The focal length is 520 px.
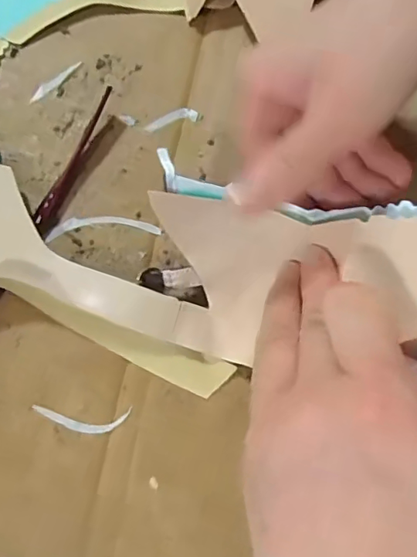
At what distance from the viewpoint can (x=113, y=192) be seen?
262 mm

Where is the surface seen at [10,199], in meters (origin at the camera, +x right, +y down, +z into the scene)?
(-0.095, -0.038, 0.249)

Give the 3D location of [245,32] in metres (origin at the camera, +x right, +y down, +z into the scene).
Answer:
(0.020, -0.131, 0.274)

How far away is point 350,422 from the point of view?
0.156 m

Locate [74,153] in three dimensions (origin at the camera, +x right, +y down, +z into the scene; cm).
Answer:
(-6.9, -6.4, 26.6)

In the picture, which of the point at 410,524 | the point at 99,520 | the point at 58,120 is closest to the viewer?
the point at 410,524

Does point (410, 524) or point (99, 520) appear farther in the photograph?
point (99, 520)

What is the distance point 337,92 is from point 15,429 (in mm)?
194

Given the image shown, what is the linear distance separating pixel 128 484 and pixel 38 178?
15.3cm

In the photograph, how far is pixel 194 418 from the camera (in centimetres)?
23.5

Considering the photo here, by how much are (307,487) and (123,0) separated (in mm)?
259

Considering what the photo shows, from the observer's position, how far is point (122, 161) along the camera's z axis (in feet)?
0.873

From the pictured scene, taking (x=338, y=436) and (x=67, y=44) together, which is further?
(x=67, y=44)

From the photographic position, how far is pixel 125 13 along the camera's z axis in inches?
11.08

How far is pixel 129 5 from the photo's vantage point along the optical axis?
281 mm

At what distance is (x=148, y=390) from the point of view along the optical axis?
0.240m

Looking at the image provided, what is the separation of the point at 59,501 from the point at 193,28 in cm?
24.6

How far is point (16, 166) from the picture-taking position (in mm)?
264

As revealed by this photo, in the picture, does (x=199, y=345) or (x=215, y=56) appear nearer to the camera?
(x=199, y=345)

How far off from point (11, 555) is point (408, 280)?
19.6 centimetres

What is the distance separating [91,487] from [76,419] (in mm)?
30

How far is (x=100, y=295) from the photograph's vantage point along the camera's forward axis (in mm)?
229

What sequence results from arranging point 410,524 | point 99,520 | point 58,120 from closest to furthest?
point 410,524
point 99,520
point 58,120
